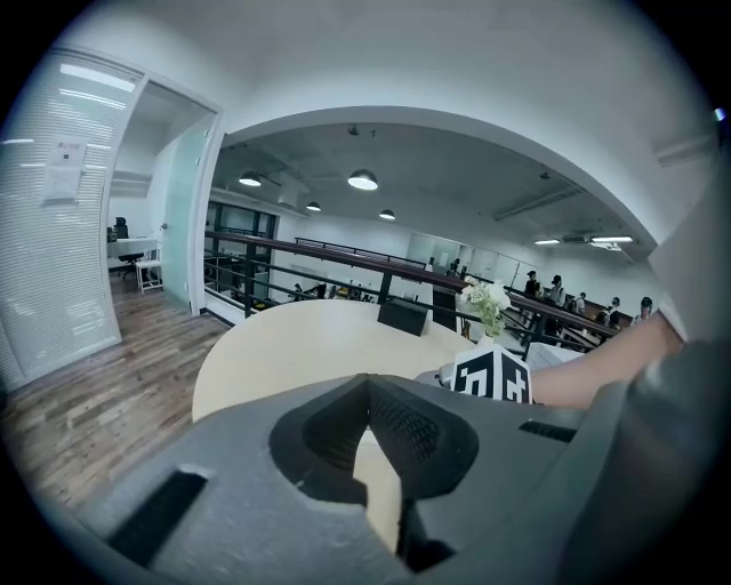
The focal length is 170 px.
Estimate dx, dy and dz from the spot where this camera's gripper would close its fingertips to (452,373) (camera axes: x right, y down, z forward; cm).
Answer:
(9.0, 3.9, 6.2)

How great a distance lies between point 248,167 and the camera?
11.860 ft

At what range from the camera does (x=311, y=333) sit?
0.558m

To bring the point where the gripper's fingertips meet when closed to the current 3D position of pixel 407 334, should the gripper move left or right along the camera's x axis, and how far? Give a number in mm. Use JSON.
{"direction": "right", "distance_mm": 163}

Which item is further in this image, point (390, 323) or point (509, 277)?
point (509, 277)

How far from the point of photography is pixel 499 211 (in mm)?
4959

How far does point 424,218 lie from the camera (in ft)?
19.278

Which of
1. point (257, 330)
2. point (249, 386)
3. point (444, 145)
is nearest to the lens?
point (249, 386)

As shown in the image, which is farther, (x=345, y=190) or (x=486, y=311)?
(x=345, y=190)

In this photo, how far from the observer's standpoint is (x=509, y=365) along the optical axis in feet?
0.420

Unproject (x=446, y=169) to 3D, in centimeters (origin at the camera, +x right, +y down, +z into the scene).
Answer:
(201.3, -305.1, 358.3)

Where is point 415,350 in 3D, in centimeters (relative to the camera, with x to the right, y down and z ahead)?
(17.7, 21.4, 58.8)

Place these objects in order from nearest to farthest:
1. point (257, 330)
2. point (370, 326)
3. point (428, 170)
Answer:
point (257, 330) < point (370, 326) < point (428, 170)

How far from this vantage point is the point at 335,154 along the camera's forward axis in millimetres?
3704

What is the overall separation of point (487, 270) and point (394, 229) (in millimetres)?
4114

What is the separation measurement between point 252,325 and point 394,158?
4.675 m

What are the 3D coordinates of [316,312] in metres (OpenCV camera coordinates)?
(-0.208, 0.092, 0.714)

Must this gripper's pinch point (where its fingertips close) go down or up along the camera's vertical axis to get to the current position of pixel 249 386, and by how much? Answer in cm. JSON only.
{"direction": "down", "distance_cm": 15.0}

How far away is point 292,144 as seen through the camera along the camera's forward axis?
3238 millimetres

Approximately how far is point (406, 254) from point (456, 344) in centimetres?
633.3

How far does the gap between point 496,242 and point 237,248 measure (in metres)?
9.615

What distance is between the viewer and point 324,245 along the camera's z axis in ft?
22.536

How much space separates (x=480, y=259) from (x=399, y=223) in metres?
3.569

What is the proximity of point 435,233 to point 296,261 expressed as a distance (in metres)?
5.607

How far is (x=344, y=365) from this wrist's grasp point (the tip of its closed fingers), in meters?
0.377

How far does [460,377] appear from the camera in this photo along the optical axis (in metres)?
0.157

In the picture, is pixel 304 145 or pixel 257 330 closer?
pixel 257 330
